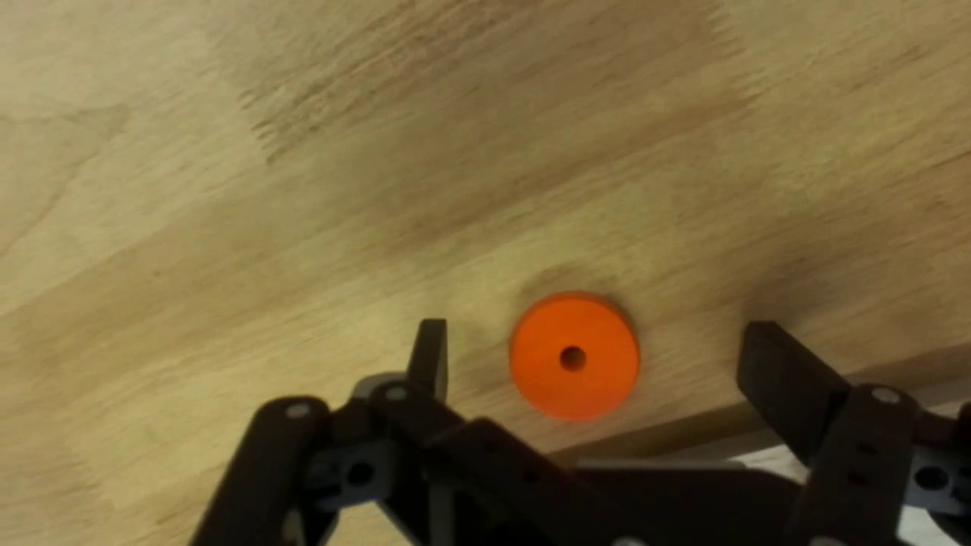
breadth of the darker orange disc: 0.036 m
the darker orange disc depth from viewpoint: 0.163 m
